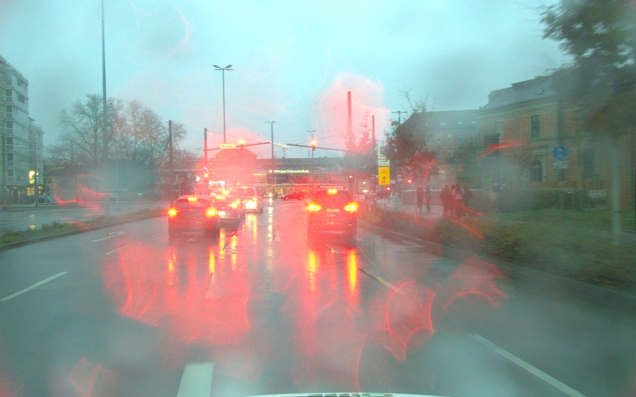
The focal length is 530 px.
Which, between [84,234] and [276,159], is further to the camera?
[276,159]

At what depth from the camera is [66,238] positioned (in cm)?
1821

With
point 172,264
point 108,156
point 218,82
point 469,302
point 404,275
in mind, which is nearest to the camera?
point 469,302

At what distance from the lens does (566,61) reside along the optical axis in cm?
931

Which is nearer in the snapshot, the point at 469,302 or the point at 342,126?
the point at 469,302

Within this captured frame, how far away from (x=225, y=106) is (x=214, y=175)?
6.32 m

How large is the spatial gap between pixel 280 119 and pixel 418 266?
92.5ft

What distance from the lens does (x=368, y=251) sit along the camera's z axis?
26.9 metres

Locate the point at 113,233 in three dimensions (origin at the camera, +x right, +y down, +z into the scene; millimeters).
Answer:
(-8184, 1413, 20831)

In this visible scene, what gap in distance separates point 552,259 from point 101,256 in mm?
10409

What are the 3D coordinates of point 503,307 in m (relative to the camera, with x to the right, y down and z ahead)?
(2.50, 1.48, 7.41)

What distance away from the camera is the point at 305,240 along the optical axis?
18.9 meters

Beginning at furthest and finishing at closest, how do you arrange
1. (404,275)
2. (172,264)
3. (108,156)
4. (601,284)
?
(108,156) > (404,275) > (172,264) > (601,284)

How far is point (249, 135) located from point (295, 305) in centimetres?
4455

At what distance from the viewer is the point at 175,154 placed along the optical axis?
4995 centimetres

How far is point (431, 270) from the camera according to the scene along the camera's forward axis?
2644cm

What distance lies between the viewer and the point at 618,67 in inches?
344

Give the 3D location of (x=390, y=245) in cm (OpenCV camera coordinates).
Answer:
(338, 242, 2675)

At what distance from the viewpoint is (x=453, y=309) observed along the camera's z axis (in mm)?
7253

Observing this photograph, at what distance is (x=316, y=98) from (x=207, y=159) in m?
26.3

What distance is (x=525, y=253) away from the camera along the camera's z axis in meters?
11.0

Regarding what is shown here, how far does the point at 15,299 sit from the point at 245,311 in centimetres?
361

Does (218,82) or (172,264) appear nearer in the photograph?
(172,264)
